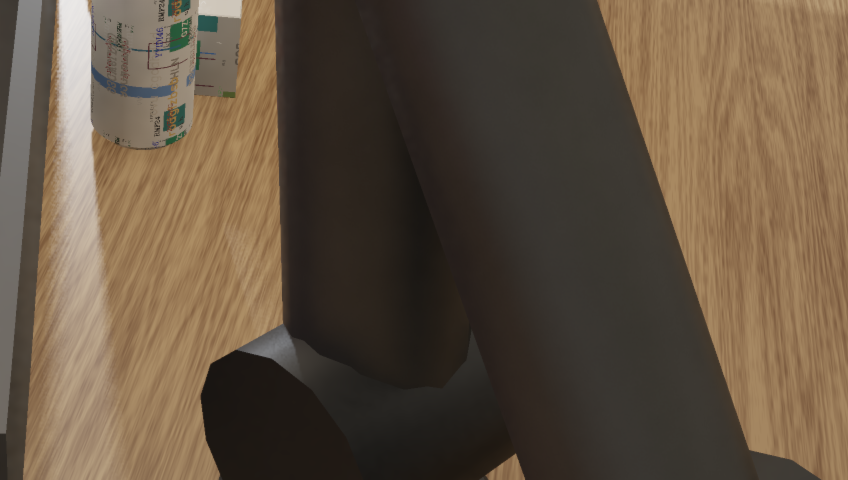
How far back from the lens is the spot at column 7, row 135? 0.810 m
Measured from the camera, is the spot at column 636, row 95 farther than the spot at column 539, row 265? yes
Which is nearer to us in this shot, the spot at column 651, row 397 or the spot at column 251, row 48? the spot at column 651, row 397
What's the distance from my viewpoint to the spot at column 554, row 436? 0.555 m
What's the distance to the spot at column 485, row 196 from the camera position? 0.542 m
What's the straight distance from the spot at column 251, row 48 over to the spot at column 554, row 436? 0.634 m
